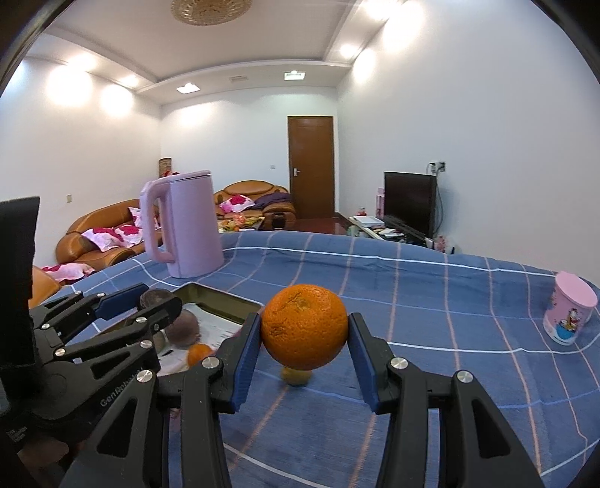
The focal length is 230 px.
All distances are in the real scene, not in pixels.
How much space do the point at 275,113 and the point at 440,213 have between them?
11.775 ft

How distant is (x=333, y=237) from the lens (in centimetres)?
44.8

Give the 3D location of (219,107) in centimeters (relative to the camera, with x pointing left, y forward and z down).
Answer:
(157.2, 349.7, -286.1)

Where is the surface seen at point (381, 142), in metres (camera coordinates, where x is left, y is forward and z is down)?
(-0.885, 2.234, -1.289)

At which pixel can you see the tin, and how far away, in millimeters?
[221,300], 299 millimeters

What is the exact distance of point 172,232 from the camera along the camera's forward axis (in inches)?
15.82

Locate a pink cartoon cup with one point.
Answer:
(570, 314)

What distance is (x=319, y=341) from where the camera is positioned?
9.8cm

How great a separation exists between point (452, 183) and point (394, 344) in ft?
4.915

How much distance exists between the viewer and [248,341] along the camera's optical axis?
88 mm

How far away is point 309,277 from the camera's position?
1.346 ft

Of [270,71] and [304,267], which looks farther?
[270,71]

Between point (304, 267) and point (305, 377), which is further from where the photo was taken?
point (304, 267)

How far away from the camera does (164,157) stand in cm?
365.0

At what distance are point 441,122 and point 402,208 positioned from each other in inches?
31.15

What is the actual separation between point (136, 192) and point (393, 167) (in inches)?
148.16

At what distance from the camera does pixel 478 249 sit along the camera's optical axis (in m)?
1.088

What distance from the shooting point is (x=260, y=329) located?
10.9cm

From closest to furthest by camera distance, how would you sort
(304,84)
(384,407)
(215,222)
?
(384,407), (215,222), (304,84)
